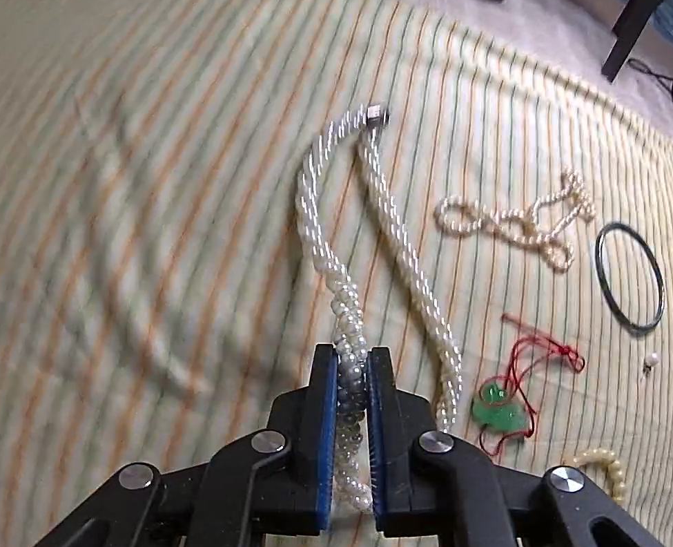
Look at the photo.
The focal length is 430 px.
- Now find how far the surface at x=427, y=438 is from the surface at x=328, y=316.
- 8.2 centimeters
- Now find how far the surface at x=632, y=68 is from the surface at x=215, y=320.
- 44.1 centimeters
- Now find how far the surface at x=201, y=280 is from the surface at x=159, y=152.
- 5.8 centimeters
